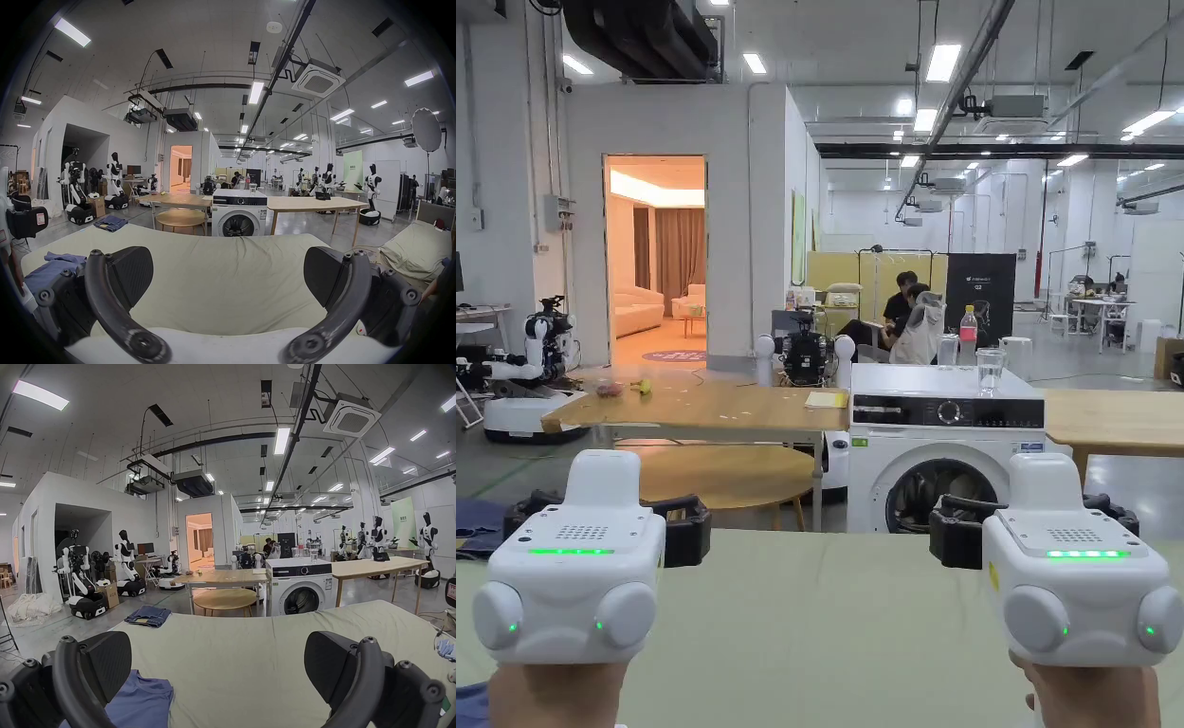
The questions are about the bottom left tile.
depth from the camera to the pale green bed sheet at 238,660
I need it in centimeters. ~56.0 centimeters.
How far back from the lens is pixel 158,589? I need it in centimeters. ~374.6 centimeters.
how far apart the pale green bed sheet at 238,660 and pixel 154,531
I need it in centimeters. ~630.7 centimeters.
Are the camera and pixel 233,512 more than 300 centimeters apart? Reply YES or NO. YES.
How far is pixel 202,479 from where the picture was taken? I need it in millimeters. ~5161 millimeters.
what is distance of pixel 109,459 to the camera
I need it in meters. ~5.199 meters.
